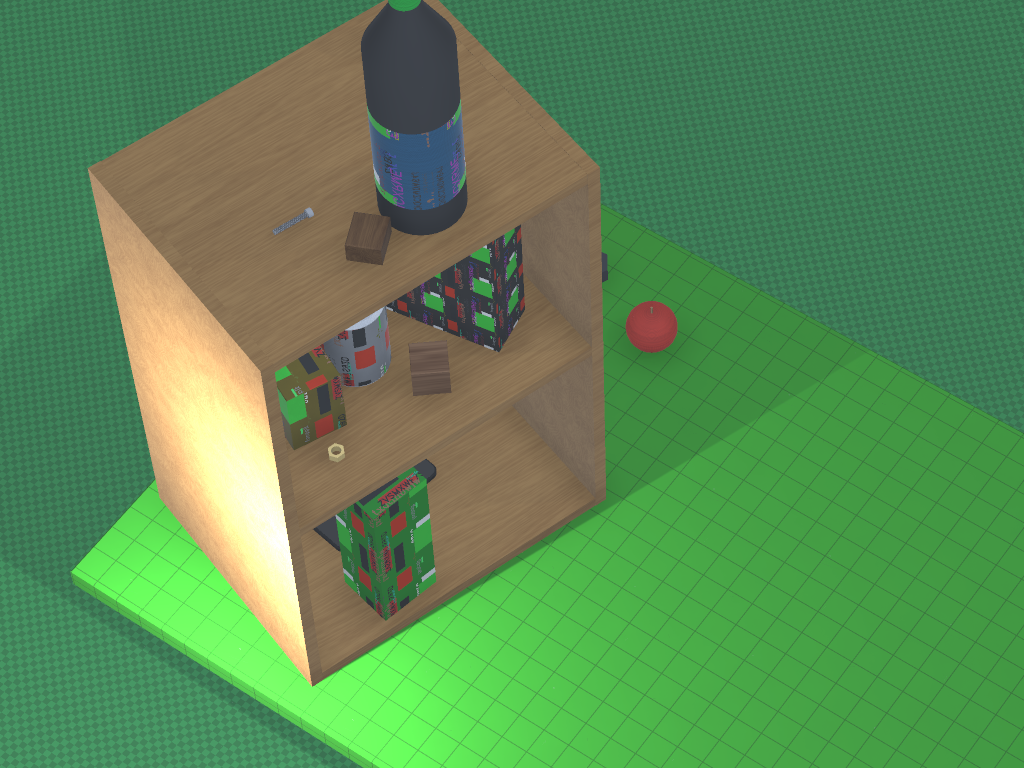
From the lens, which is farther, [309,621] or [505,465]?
[505,465]

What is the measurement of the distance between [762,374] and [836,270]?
99.5cm

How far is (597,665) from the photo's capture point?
370.0 centimetres

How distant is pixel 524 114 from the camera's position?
3370mm

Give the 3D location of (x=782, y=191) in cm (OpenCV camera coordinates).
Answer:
(39.3, -28.0, 496.2)

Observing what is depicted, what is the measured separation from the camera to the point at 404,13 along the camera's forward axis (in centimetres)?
306.5

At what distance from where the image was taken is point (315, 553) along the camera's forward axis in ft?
12.389

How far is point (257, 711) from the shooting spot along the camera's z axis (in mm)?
4500

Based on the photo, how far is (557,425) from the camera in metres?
3.785

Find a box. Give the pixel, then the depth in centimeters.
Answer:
(389,544), 361.4 centimeters

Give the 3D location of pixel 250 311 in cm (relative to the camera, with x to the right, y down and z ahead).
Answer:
(-24.9, -6.9, 324.5)

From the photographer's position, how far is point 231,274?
327.0 centimetres

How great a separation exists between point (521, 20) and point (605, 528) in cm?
154.1

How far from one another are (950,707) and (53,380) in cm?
164.6

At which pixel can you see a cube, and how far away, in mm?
(429, 368), 3508 mm

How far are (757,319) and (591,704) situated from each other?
543 millimetres

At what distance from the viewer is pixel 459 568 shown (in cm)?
375.9

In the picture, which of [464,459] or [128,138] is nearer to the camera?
[464,459]
